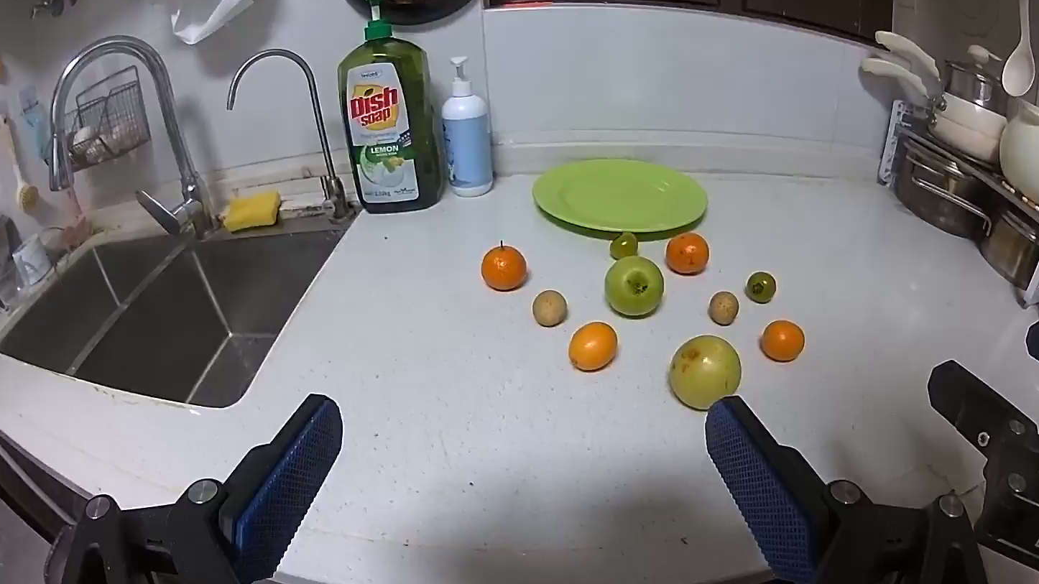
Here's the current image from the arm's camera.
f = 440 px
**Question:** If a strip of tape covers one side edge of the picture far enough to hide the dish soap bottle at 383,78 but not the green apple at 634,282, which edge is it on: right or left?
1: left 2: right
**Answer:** 1

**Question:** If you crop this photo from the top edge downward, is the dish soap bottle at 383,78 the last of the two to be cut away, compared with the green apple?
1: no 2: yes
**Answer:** 1

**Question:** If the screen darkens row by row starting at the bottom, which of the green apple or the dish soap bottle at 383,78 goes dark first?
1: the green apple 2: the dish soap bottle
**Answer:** 1

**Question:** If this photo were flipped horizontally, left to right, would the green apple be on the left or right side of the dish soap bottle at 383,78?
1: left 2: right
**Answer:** 1

